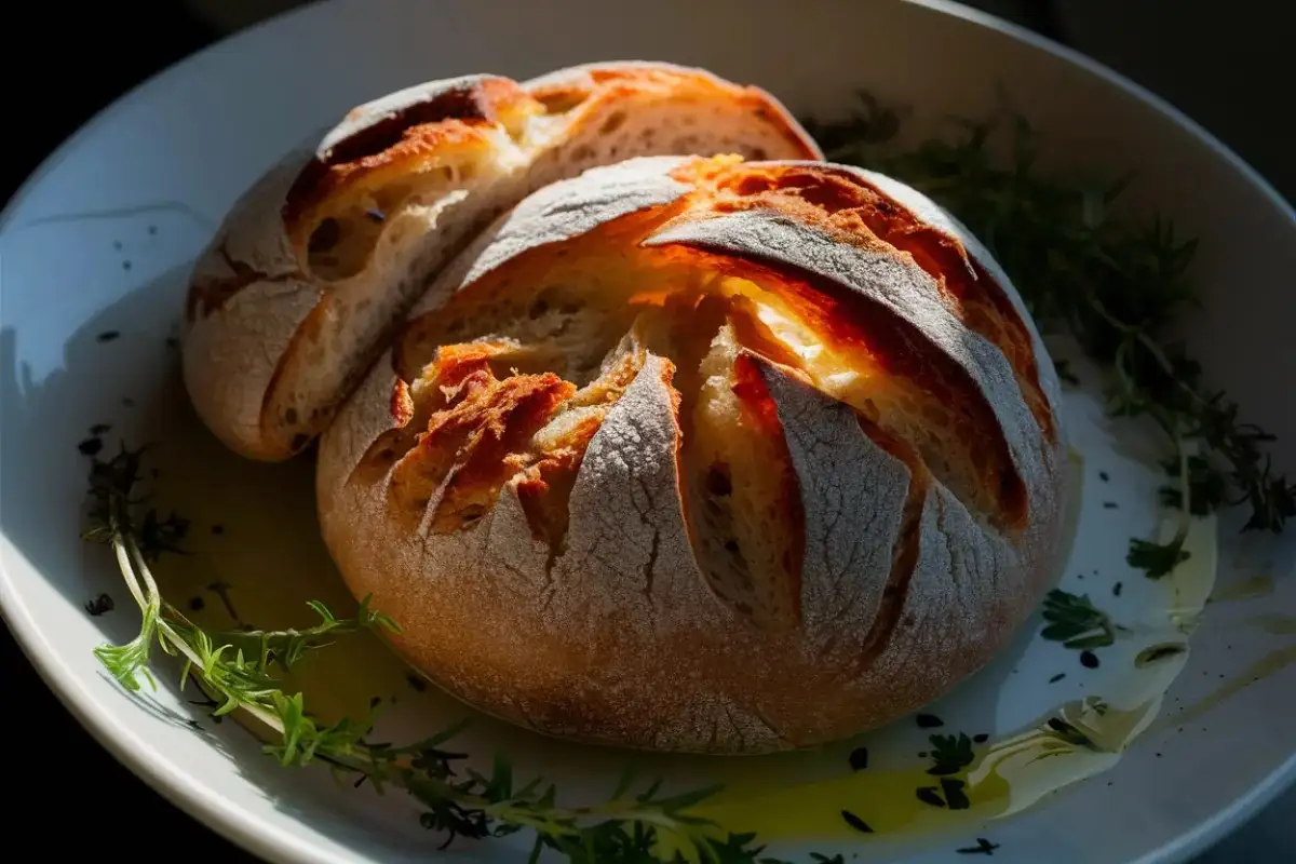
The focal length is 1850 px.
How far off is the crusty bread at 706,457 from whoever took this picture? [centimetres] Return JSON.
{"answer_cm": 35.8}
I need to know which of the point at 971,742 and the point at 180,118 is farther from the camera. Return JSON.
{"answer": "point at 180,118"}
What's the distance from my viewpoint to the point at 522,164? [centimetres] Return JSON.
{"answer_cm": 40.0}
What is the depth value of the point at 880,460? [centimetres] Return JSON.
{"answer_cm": 35.3}
